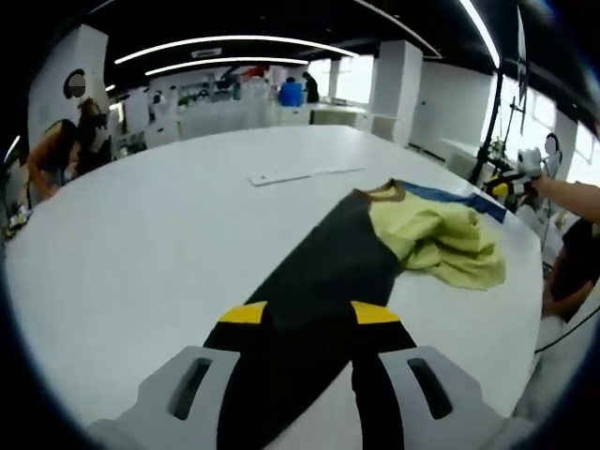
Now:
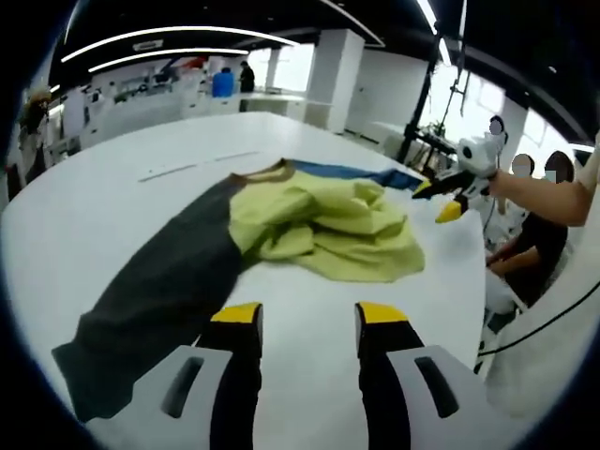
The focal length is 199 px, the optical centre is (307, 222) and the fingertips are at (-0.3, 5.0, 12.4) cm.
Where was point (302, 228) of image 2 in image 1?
[431, 244]
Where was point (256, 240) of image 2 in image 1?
[407, 253]
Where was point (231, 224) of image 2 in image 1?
[383, 238]
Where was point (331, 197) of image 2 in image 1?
[455, 221]
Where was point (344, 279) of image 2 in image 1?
[461, 287]
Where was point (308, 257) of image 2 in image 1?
[437, 268]
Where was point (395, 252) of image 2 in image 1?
[490, 266]
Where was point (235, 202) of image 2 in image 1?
[374, 219]
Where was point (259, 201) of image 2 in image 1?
[394, 219]
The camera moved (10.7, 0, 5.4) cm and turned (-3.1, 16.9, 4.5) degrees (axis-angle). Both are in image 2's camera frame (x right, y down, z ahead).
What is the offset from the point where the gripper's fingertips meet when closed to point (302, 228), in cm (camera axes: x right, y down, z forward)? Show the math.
Match in image 1: (431, 244)
Lens distortion: too large to triangulate
Estimated depth ≈ 22.9 cm
Right of the camera = (x - centre x) × depth / focal length = (302 - 307) × 22.9 / 199 = -0.6 cm
Down from the camera = (y - centre y) × depth / focal length = (228 - 222) × 22.9 / 199 = 0.7 cm
Offset = (right, down, depth) - fingertips = (-0.6, 0.7, 22.9) - (-0.3, 5.0, 12.4) = (-0.3, -4.3, 10.5) cm
Would closing now pinch that exact spot? no
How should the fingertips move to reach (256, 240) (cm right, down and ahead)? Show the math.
Match in image 1: (407, 253)
Lens distortion: too large to triangulate
Estimated depth ≈ 19.5 cm
Right of the camera ≈ -5.2 cm
Down from the camera ≈ 1.8 cm
Offset = (right, down, depth) - fingertips = (-5.2, 1.8, 19.5) - (-0.3, 5.0, 12.4) = (-4.9, -3.2, 7.1) cm
Would closing now pinch that exact spot? no
